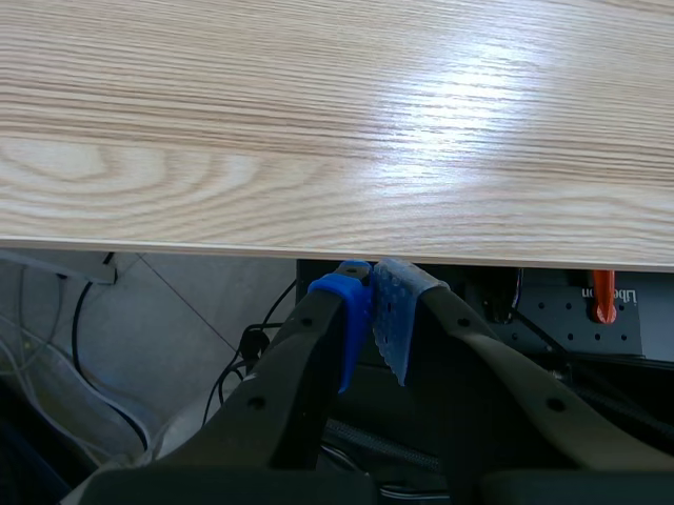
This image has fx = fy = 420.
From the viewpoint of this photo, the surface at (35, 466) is 68.7 centimetres away.
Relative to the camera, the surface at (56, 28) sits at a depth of 14.8 centimetres.
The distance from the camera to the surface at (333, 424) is 34.4 centimetres.
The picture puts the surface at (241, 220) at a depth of 14.9 centimetres.
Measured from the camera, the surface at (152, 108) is 14.9 centimetres away.
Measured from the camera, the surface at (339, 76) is 16.4 centimetres away.
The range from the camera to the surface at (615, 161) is 18.1 centimetres.
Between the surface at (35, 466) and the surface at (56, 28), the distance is 80.1 centimetres.
